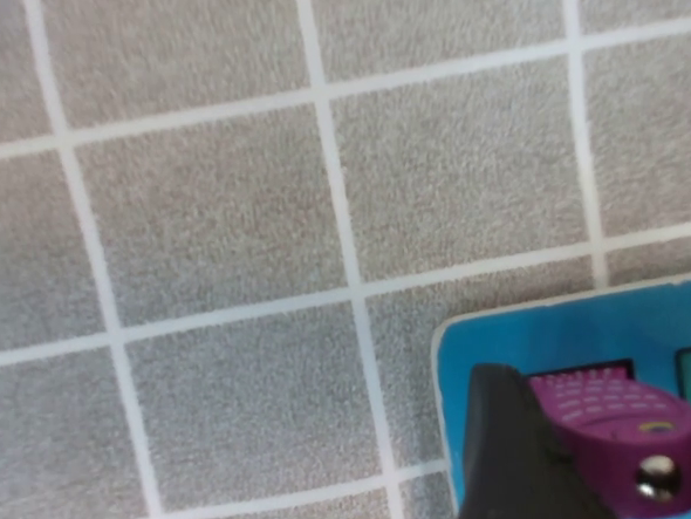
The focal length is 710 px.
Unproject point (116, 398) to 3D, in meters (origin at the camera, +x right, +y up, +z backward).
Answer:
(-0.044, -0.027, -0.138)

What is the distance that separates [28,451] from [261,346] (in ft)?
0.162

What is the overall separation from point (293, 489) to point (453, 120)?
0.255 feet

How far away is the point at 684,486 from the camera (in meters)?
0.101

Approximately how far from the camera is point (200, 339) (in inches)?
5.39

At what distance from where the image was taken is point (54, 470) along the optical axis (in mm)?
139

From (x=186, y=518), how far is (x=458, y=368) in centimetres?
6.1

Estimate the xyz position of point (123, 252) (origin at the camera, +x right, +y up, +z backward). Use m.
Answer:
(-0.042, 0.001, -0.135)

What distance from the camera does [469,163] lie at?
13.4 cm

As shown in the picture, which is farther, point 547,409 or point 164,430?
point 164,430

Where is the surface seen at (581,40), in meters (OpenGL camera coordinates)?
(0.043, 0.040, -0.132)

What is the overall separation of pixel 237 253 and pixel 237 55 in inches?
1.44

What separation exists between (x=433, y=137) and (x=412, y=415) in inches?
2.11

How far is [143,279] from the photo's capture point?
0.136 meters

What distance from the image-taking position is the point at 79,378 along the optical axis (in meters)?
0.137

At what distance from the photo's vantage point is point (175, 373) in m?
0.137

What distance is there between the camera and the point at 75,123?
0.436 feet

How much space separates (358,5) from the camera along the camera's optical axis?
0.131 metres

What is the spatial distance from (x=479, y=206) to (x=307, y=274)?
0.035 metres
